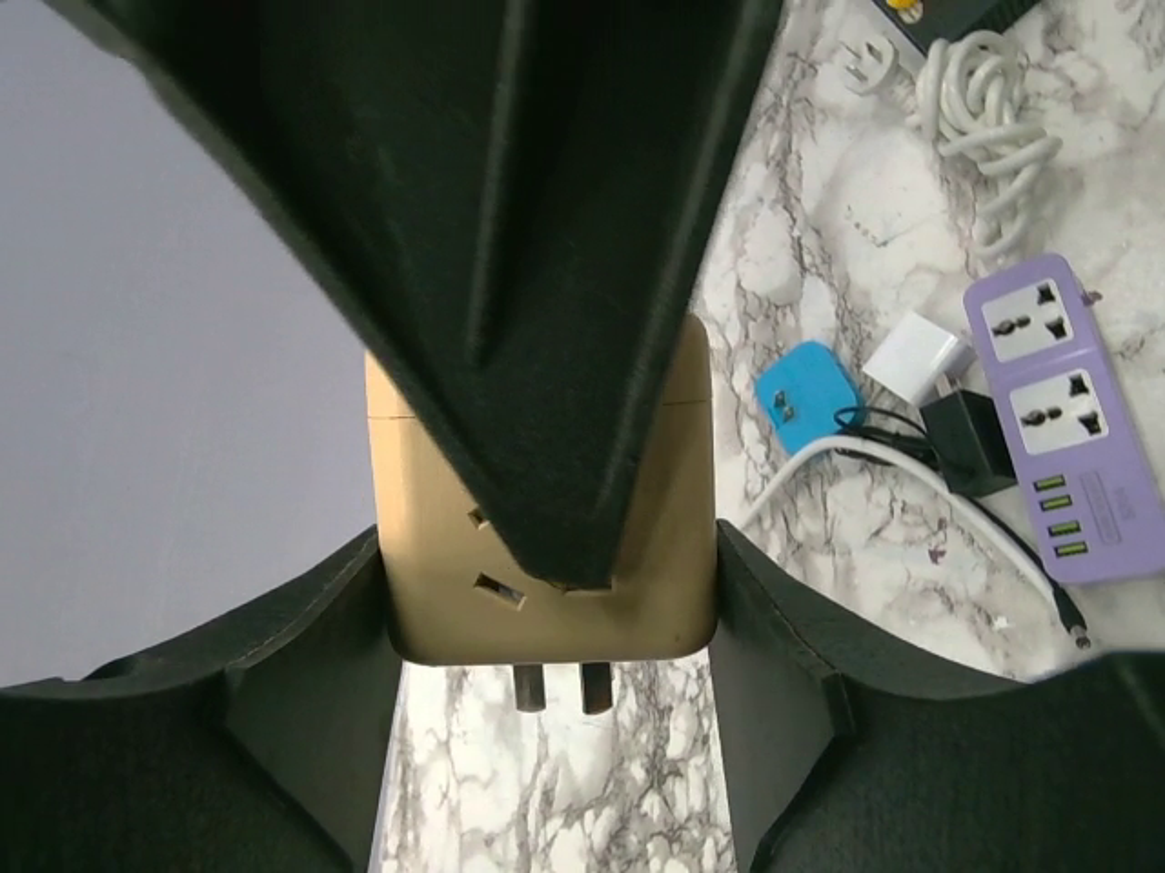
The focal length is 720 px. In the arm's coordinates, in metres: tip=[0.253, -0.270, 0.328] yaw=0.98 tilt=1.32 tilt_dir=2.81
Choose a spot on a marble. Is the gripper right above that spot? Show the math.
Marble: at (843, 228)
Going straight down, the gripper lands at: (1005, 631)
Error right in the picture ≈ -0.047 m
Error up in the picture ≈ 0.260 m
Picture right, in the arm's axes = (cos(yaw), sin(yaw)) = (cos(0.98), sin(0.98)) = (0.557, 0.830)
Picture up, in the arm's axes = (-sin(yaw), cos(yaw)) = (-0.830, 0.557)
Move = error right * picture right + error up * picture up = -0.047 * (0.557, 0.830) + 0.260 * (-0.830, 0.557) = (-0.242, 0.106) m
Goal = tip + move = (0.253, -0.270) + (-0.242, 0.106) = (0.011, -0.164) m
Length of the move = sqrt((-0.242)^2 + 0.106^2) = 0.264 m
Lined up (within 0.02 m)? 0.264 >= 0.02, so no
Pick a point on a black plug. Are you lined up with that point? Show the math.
Black plug: at (965, 431)
Going straight down, the gripper lands at: (1005, 631)
Error right in the picture ≈ 0.009 m (measured in the arm's xy plane; from this camera angle, the point appears left of the landing spot)
Error up in the picture ≈ 0.094 m
Picture right, in the arm's axes = (cos(yaw), sin(yaw)) = (cos(0.98), sin(0.98)) = (0.557, 0.830)
Picture up, in the arm's axes = (-sin(yaw), cos(yaw)) = (-0.830, 0.557)
Move = error right * picture right + error up * picture up = 0.009 * (0.557, 0.830) + 0.094 * (-0.830, 0.557) = (-0.073, 0.060) m
Goal = tip + move = (0.253, -0.270) + (-0.073, 0.060) = (0.180, -0.210) m
Length of the move = sqrt((-0.073)^2 + 0.060^2) = 0.094 m
Lined up (within 0.02 m)? 0.094 >= 0.02, so no
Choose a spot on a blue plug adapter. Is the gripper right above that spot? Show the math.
Blue plug adapter: at (807, 386)
Going straight down, the gripper lands at: (1005, 631)
Error right in the picture ≈ -0.079 m
Error up in the picture ≈ 0.152 m
Picture right, in the arm's axes = (cos(yaw), sin(yaw)) = (cos(0.98), sin(0.98)) = (0.557, 0.830)
Picture up, in the arm's axes = (-sin(yaw), cos(yaw)) = (-0.830, 0.557)
Move = error right * picture right + error up * picture up = -0.079 * (0.557, 0.830) + 0.152 * (-0.830, 0.557) = (-0.170, 0.019) m
Goal = tip + move = (0.253, -0.270) + (-0.170, 0.019) = (0.083, -0.251) m
Length of the move = sqrt((-0.170)^2 + 0.019^2) = 0.171 m
Lined up (within 0.02 m)? 0.171 >= 0.02, so no
